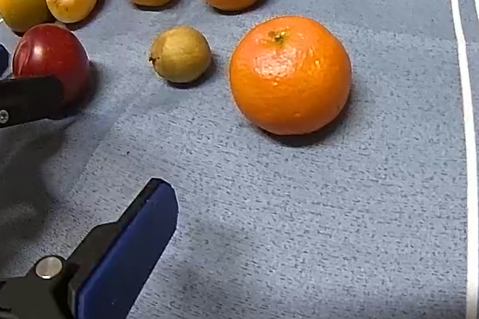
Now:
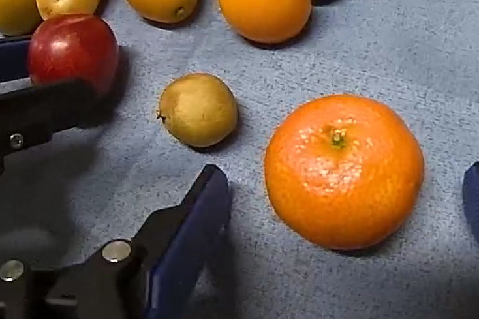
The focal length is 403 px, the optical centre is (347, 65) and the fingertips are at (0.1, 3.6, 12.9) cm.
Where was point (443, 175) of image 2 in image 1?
[374, 85]
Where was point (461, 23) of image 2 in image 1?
out of view
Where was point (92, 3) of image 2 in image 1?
out of view
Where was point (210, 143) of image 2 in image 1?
[189, 79]
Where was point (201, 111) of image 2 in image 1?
[183, 46]
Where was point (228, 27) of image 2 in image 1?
[202, 3]
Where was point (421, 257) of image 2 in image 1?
[360, 144]
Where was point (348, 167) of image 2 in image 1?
[286, 51]
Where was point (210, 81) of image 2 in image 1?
[189, 29]
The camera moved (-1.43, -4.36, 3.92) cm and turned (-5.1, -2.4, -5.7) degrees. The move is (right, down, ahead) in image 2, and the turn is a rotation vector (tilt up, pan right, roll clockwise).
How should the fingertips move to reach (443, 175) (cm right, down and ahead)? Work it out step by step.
Same point in image 1: (374, 85)
Lens distortion: small
Without the rotation = (374, 85) rotated by (5.1, 2.4, 5.7) degrees = (391, 53)
Parallax in y = 53 - 175 = -122 px
Pixels from centre = 53 - 65 = -12 px
Depth = (focal length * move down - pixels from centre * move ahead) / parallax = (403 * (-4.36) - (-12) * 3.92) / (-122) = (-1757.08 - (-47.04)) / (-122) = -1710.04 / (-122) = 14.0 cm
Right of the camera: about 3.5 cm
Down from the camera: about 4.0 cm
Offset = (right, down, depth) - fingertips = (3.5, 4.0, 14.0) - (0.1, 3.6, 12.9) = (3.4, 0.4, 1.1) cm
Between the fingers? maybe
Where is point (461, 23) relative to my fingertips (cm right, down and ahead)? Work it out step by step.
Same point in image 1: out of view, so can't triangulate
Depth by eye: about 17.2 cm
Right of the camera: about 5.0 cm
Down from the camera: about -1.9 cm
Offset = (right, down, depth) - fingertips = (5.0, -1.9, 17.2) - (0.1, 3.6, 12.9) = (4.9, -5.5, 4.3) cm
Between the fingers? no
